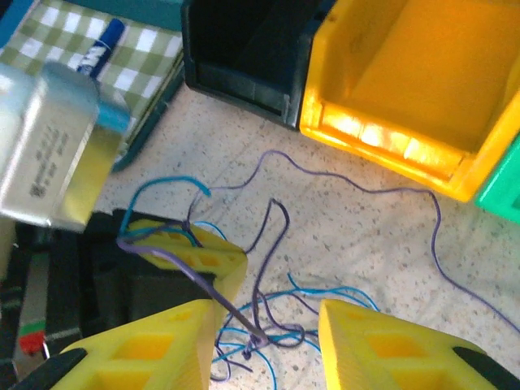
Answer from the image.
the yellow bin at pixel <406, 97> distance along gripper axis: 18 centimetres
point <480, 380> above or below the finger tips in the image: below
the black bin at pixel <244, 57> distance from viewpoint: 31 centimetres
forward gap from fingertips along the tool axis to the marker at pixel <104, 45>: 33 centimetres
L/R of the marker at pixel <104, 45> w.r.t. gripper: left
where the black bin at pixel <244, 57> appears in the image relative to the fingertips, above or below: above
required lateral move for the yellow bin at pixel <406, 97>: right
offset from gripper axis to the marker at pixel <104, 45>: left 18 centimetres; up 7 centimetres
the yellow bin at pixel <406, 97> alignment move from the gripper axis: right 11 centimetres; up 3 centimetres
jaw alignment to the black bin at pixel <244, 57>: left 2 centimetres; up 6 centimetres
